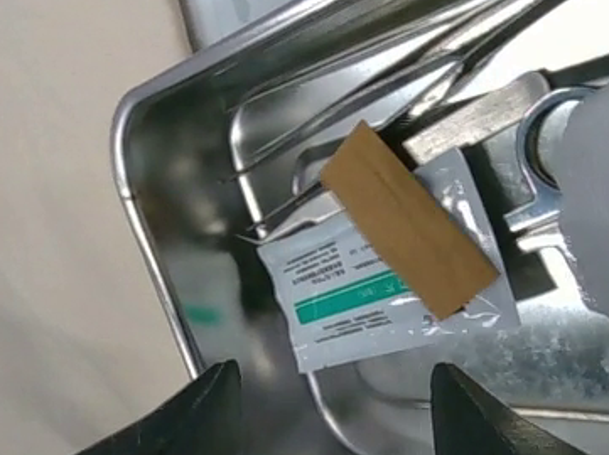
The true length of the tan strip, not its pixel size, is 5.9 cm.
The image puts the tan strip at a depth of 18.6 cm.
